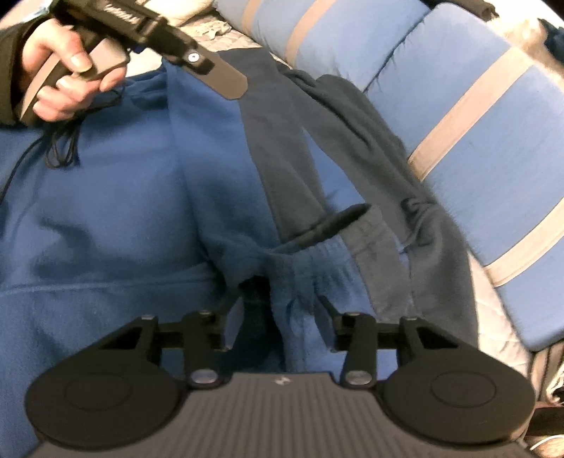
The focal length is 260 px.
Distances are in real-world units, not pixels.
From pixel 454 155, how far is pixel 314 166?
228 millimetres

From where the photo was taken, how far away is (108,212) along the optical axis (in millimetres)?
214

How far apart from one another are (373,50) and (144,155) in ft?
1.43

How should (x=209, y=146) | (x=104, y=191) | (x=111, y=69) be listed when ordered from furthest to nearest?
(x=209, y=146) > (x=104, y=191) > (x=111, y=69)

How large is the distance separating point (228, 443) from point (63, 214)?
10.28 inches

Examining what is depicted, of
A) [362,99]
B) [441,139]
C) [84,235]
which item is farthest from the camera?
[362,99]

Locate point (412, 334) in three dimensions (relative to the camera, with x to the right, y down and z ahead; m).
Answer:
(0.042, 0.030, 0.072)

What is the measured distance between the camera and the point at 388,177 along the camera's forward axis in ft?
1.12

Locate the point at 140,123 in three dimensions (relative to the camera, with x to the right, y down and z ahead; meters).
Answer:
(-0.185, -0.151, 0.283)

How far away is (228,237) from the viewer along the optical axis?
223 mm

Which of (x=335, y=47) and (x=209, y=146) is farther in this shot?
(x=335, y=47)

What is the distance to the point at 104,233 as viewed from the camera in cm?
20.1

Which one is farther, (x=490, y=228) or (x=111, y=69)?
(x=490, y=228)

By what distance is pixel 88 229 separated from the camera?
196mm

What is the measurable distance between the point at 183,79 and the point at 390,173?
0.34 m

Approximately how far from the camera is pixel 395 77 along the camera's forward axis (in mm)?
360

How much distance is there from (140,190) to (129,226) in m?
0.05

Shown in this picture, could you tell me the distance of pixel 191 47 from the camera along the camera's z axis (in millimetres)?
112

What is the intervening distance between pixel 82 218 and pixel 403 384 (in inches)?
10.66

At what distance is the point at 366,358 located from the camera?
0.06 meters

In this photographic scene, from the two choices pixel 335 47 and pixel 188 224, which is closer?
pixel 188 224

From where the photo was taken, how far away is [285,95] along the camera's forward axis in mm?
363

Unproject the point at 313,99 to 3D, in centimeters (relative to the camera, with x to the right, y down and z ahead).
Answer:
(5.3, -23.3, 39.2)
